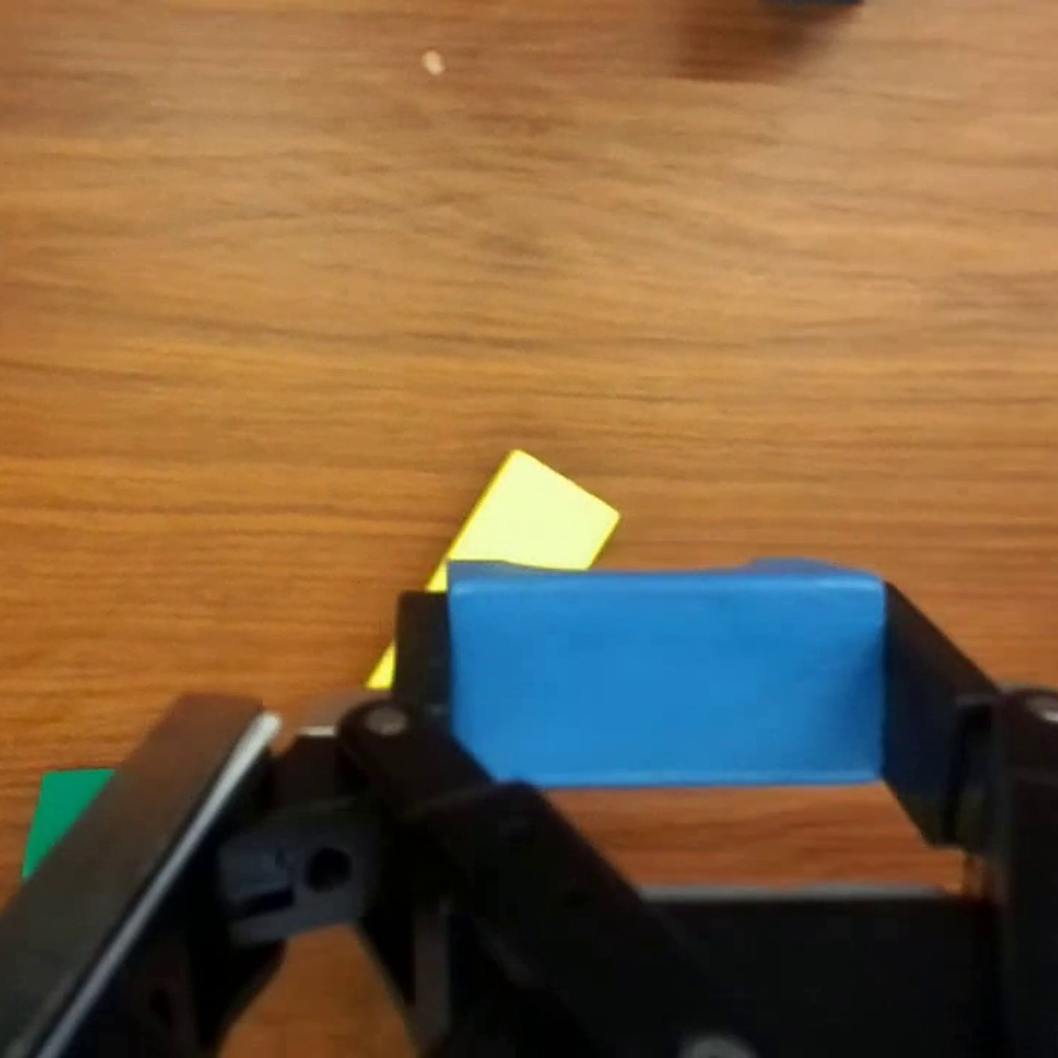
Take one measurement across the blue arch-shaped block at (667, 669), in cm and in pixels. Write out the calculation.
Physical size ≈ 3.1 cm
Edges: (667, 573), (669, 786)
Size in the image = √((669 - 667)² + (786 - 573)²) = 213 px
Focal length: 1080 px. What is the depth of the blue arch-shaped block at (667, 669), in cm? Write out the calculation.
Depth = focal length × physical size / size in the image = 1080 × 3.1 / 213 = 15.7 cm
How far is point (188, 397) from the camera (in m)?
0.264
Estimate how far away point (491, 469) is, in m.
0.268
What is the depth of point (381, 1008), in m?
0.268
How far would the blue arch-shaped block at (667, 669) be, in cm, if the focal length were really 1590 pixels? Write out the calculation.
Depth = focal length × physical size / size in the image = 1590 × 3.1 / 213 = 23.1 cm
